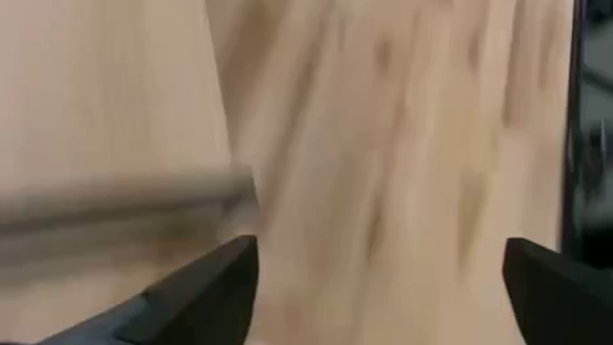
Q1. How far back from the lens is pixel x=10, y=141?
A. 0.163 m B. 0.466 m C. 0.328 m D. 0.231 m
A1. D.

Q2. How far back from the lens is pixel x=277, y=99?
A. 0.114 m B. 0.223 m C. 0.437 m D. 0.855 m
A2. C.

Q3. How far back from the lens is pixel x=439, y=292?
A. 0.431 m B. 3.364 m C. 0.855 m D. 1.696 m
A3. A.

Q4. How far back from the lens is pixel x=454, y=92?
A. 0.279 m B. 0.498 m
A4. B.

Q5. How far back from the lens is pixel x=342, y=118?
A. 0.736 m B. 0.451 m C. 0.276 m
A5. B.

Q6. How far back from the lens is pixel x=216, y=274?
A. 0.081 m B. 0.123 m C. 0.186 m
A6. A.

